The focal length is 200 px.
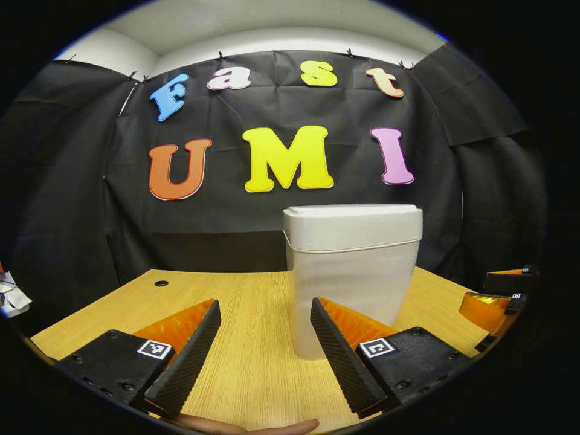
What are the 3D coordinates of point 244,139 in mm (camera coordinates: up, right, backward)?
(353, -172, -690)

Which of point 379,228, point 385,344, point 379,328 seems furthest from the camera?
point 379,228

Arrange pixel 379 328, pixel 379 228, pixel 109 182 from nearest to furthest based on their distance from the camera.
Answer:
pixel 379 328 < pixel 379 228 < pixel 109 182

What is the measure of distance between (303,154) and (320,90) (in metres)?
0.412

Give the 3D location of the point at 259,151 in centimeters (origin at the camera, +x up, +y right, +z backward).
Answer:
(28.9, -11.2, -69.4)

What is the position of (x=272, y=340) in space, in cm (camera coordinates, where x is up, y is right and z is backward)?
(-27.4, -2.7, -30.7)

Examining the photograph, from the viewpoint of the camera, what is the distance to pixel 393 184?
0.722 meters

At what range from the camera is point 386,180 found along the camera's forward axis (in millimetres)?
720

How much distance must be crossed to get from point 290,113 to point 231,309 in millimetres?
826

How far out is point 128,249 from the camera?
60.3cm

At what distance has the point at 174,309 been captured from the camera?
0.376 m

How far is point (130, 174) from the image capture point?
588mm

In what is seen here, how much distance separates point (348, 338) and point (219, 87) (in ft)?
3.333

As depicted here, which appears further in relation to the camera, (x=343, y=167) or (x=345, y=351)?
(x=343, y=167)

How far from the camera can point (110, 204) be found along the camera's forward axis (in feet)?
1.815

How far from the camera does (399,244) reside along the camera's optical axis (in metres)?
0.209

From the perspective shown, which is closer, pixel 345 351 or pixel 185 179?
pixel 345 351

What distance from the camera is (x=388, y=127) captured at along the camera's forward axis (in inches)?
28.08

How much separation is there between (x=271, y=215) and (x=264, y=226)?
4.9 cm

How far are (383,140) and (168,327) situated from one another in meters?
0.916

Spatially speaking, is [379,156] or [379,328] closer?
[379,328]

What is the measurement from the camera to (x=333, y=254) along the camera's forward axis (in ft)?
0.662

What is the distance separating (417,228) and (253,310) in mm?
409
